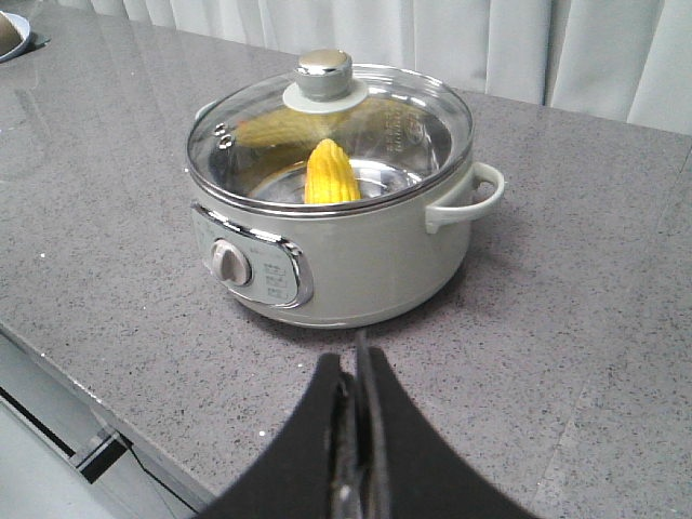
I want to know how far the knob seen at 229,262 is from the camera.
The picture puts the knob seen at 229,262 at a depth of 15.9 inches.
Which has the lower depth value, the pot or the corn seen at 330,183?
Of the pot and the corn seen at 330,183, the lower depth value goes to the pot.
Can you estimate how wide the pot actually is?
The breadth of the pot is about 9.6 inches.
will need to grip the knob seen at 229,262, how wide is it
To fit around the knob seen at 229,262, the fingers should spread 1.3 inches.
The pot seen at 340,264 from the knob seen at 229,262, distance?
The distance from the pot seen at 340,264 to the knob seen at 229,262 is 3.4 inches.
